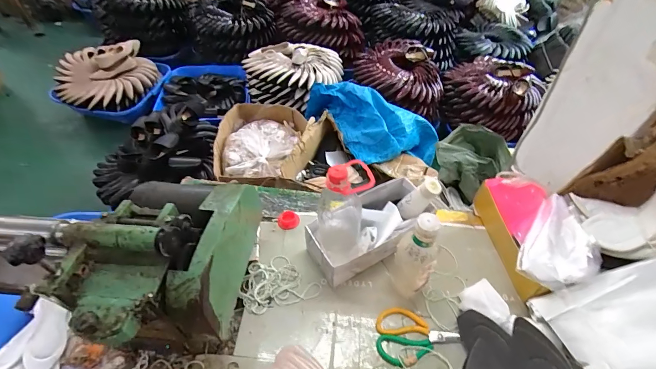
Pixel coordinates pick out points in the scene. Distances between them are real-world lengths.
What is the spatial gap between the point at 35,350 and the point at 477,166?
1287 millimetres

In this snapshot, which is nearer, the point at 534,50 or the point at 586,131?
the point at 586,131

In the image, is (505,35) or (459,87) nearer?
(459,87)

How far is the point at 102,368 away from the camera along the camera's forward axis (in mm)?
602

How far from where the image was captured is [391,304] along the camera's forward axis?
68.6cm

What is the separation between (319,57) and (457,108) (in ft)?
2.671

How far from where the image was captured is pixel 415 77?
1684mm

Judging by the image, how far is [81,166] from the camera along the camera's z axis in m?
1.869

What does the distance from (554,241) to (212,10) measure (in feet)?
7.723

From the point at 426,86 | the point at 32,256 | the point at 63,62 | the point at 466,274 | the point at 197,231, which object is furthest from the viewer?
the point at 63,62

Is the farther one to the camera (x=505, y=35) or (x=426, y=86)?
(x=505, y=35)

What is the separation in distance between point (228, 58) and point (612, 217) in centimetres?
216.9

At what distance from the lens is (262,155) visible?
1.439 metres

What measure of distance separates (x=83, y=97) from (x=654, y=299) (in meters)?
2.447

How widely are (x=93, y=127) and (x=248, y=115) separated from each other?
49.48 inches

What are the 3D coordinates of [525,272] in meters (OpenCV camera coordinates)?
(0.379, 0.167, 0.625)

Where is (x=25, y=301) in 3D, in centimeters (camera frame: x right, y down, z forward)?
(-41.1, 16.0, 47.8)

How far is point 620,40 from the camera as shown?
0.672m

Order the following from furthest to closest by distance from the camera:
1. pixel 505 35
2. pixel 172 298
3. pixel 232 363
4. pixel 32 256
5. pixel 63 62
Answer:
pixel 505 35
pixel 63 62
pixel 232 363
pixel 172 298
pixel 32 256

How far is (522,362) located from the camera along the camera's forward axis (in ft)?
1.791

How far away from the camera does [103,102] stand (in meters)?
1.924

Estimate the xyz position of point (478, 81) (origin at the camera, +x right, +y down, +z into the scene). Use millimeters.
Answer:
(766, -518, 1669)

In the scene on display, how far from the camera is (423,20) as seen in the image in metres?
2.032
